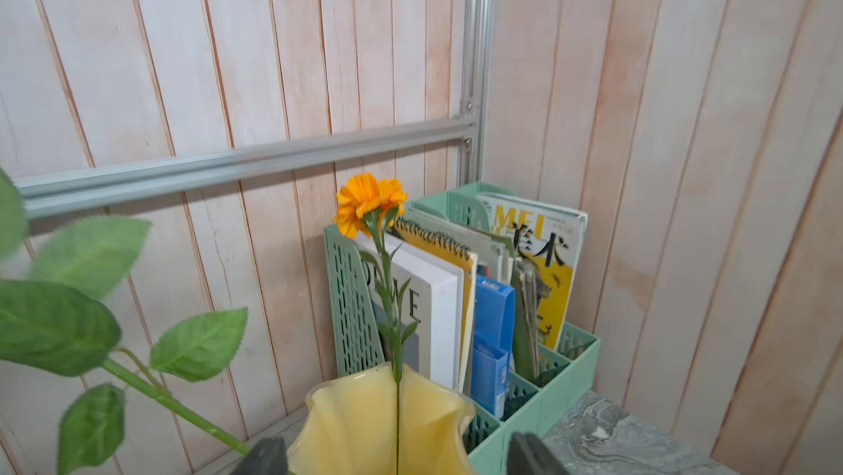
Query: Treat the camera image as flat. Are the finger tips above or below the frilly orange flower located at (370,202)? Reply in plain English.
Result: In the camera image, the finger tips are below the frilly orange flower located at (370,202).
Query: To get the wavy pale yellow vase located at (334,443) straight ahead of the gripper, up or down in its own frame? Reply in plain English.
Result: To aim directly at the wavy pale yellow vase located at (334,443), the end effector must shift, in its own frame, down.
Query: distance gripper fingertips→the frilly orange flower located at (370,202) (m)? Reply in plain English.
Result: The frilly orange flower located at (370,202) is located 0.207 metres from the end effector's fingertips.
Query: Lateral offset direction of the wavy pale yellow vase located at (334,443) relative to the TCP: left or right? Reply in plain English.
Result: Relative to the gripper, the wavy pale yellow vase located at (334,443) is on the left.
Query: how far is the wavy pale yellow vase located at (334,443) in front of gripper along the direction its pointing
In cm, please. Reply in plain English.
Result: Along the tool axis, the wavy pale yellow vase located at (334,443) sits beyond the tool tip by 13.8 centimetres.
